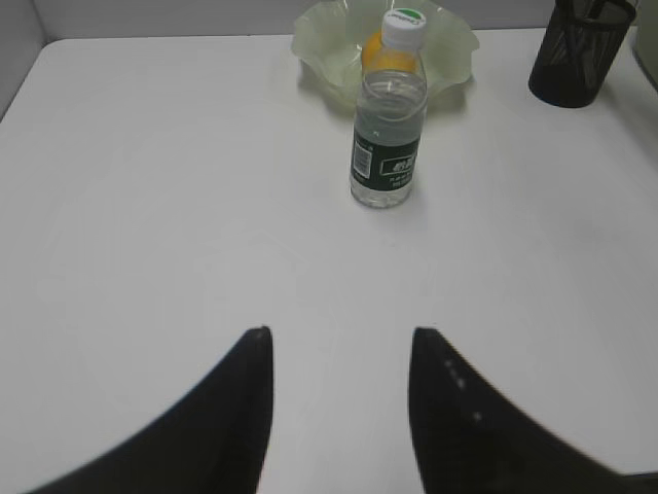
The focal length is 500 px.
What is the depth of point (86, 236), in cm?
44.2
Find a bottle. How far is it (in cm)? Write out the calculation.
Position in the image: (392, 102)
Opposite edges: (356, 104), (425, 111)
Span in the image = √((425 - 356)² + (111 - 104)²) = 69 px
Real span ≈ 5.5 cm
Distance = focal length · real span / span in the image = 500 · 5.5 / 69 = 39.9 cm
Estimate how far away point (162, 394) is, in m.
0.35
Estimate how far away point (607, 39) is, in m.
0.53
